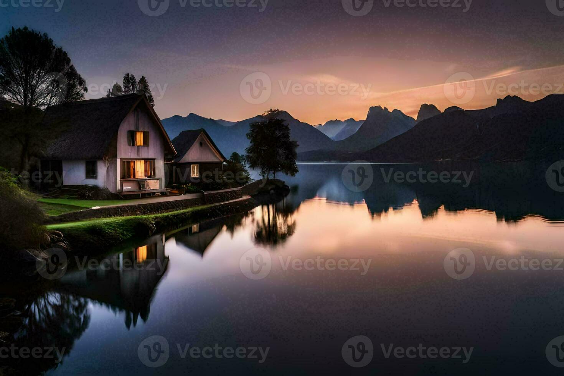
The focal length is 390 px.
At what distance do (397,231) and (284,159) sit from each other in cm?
3617

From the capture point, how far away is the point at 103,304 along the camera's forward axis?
46.2 ft

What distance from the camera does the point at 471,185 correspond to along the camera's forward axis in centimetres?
7112

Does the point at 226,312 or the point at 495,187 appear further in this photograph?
the point at 495,187

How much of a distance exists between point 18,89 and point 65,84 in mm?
4476

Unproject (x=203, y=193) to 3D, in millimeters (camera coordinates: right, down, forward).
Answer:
(-7351, 557, 36125)

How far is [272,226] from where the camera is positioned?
109 feet

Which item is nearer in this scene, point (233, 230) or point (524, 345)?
point (524, 345)

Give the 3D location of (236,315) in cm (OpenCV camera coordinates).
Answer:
(-156, 440, 1334)

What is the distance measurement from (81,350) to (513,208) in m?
42.3

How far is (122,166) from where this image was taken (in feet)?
104

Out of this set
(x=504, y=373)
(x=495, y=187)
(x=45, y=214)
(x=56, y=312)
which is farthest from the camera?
(x=495, y=187)

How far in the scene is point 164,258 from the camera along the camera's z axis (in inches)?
818

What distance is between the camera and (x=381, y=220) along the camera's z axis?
3594 centimetres

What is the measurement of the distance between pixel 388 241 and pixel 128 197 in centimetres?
2040

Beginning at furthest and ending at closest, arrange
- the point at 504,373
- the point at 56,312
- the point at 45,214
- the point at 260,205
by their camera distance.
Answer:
the point at 260,205
the point at 45,214
the point at 56,312
the point at 504,373

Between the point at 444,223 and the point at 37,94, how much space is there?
35.8 meters

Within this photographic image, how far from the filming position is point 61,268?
1756 centimetres

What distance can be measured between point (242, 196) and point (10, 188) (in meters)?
29.7

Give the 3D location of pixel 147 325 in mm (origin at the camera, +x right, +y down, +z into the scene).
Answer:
(-4364, 4476, 12547)

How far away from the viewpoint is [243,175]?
5956 cm

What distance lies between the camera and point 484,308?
13.6 m

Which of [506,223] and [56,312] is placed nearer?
[56,312]
